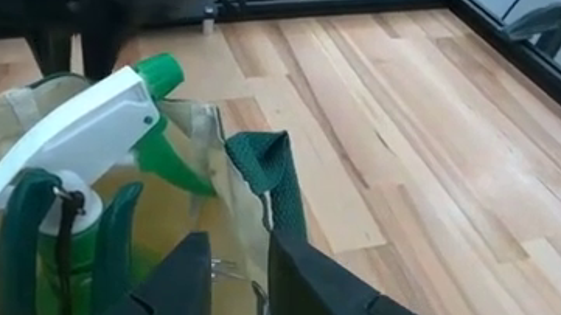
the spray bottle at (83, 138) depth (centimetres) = 17.2
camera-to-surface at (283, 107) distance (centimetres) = 45.6
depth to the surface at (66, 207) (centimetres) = 16.1
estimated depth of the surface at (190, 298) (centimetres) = 7.1
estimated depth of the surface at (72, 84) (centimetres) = 20.5
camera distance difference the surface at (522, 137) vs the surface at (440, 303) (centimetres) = 14.2
